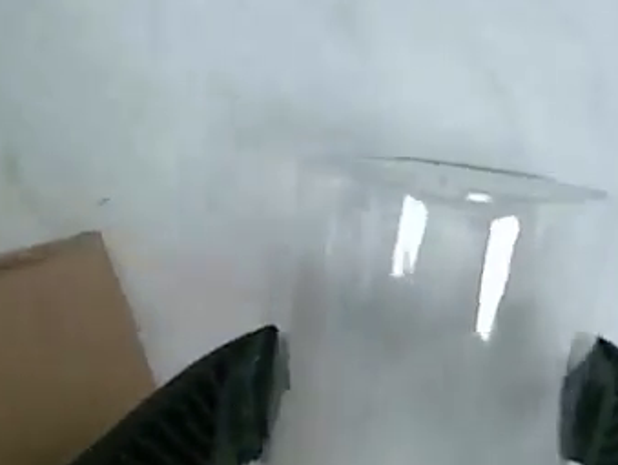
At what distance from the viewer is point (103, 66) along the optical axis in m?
0.159

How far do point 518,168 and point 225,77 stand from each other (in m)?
0.057

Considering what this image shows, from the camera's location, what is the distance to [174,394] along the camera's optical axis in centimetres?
11.8

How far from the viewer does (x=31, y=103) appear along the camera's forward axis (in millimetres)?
161

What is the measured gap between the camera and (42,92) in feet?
0.528

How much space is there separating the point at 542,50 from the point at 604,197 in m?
0.029

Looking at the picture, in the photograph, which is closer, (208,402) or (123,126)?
(208,402)

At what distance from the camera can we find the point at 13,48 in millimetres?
161

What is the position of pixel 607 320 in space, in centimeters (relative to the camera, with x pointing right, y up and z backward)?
(5.5, -1.6, -14.6)

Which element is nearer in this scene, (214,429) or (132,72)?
(214,429)

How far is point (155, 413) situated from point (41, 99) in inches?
2.94

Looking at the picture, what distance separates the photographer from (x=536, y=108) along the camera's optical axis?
5.78 inches

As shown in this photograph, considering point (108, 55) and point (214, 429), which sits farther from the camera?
point (108, 55)

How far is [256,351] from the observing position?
5.19 inches

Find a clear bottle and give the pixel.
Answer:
[447, 274]

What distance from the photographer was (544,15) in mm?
146

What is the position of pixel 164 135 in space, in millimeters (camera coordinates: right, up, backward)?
(-27, 18, -158)
